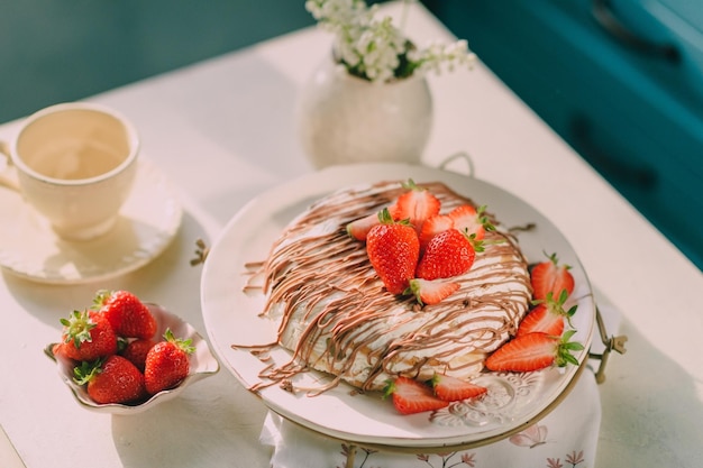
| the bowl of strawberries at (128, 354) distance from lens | 908 mm |
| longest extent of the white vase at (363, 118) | 109 mm |
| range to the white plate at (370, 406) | 869 mm |
